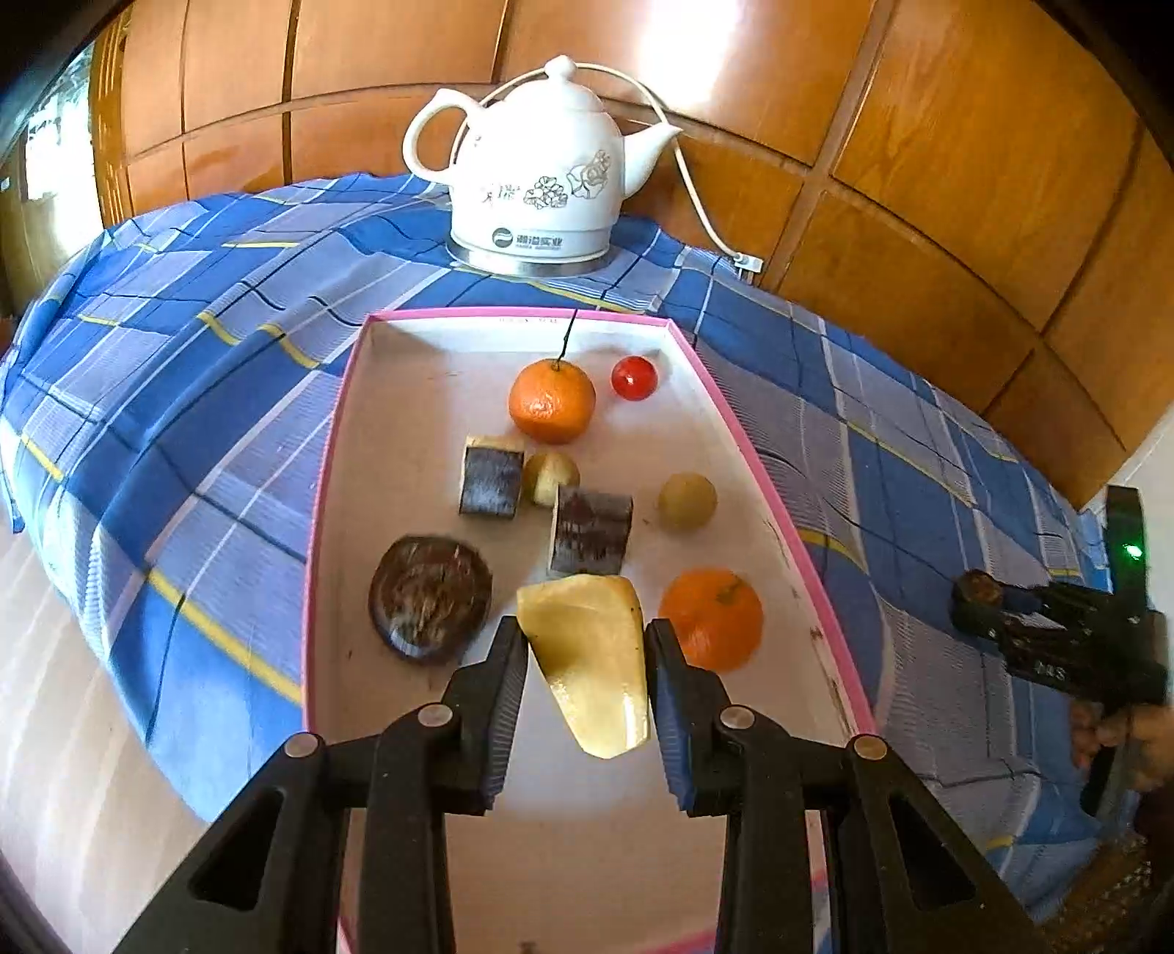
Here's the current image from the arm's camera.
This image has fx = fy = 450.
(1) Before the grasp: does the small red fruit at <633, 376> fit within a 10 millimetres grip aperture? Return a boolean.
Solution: false
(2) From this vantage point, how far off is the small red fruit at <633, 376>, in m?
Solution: 0.24 metres
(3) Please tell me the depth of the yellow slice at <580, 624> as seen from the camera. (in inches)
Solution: 4 inches
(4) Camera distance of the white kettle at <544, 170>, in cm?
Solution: 26 centimetres
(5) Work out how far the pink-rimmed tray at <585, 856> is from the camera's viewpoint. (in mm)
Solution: 116 millimetres
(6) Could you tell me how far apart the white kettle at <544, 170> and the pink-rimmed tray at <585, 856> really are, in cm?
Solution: 39 centimetres
